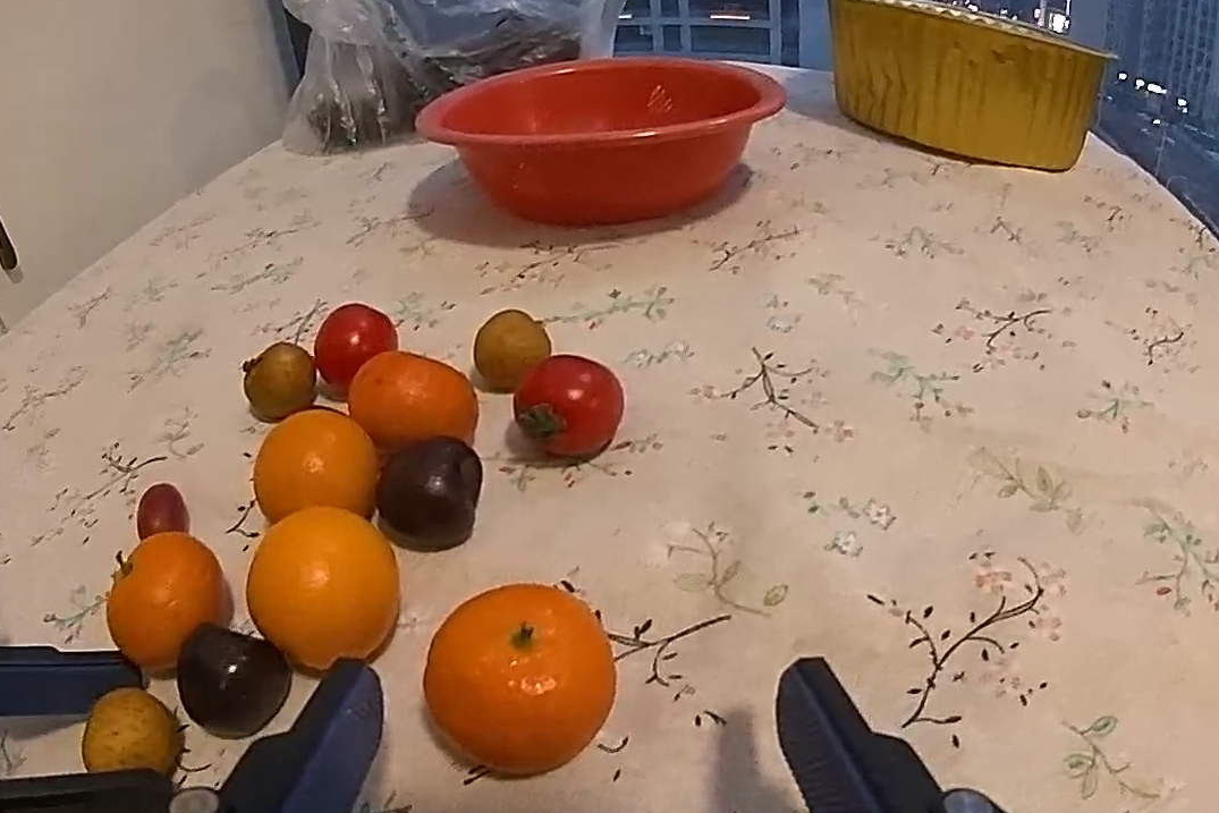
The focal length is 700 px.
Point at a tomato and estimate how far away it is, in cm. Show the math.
Location: (569, 400)
Opposite edges: (517, 389), (619, 423)
Apparent size = √((619 − 517)² + (423 − 389)²) = 108 px
True size ≈ 3.1 cm
Depth = focal length × true size ÷ apparent size = 700 × 3.1 ÷ 108 = 20.1 cm
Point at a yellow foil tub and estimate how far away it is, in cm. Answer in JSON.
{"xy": [947, 77], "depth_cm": 34.4}
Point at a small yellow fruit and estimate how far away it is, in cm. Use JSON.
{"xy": [128, 733], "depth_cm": 13.3}
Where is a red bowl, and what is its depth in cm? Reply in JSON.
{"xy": [644, 134], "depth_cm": 26.2}
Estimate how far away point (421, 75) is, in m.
0.449
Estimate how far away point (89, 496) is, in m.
0.225
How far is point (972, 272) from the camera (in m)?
0.270
